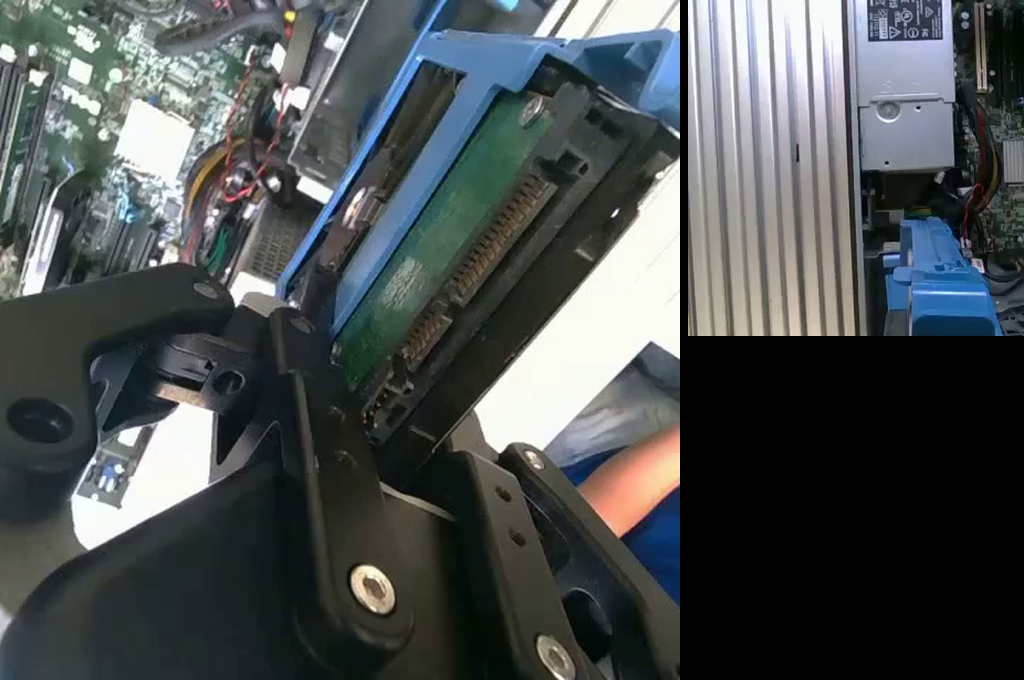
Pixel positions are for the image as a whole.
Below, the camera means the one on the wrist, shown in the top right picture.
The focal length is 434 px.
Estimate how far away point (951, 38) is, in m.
0.291
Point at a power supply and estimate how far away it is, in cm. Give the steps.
Pixel: (902, 45)
Opposite edges: (855, 49), (952, 44)
Span in the image = sqrt((952 - 855)^2 + (49 - 44)^2) = 97 px
Real span: about 6.5 cm
Distance from the camera = focal length * real span / span in the image = 434 * 6.5 / 97 = 29.1 cm
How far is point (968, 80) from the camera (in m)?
0.434
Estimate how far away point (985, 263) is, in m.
0.439
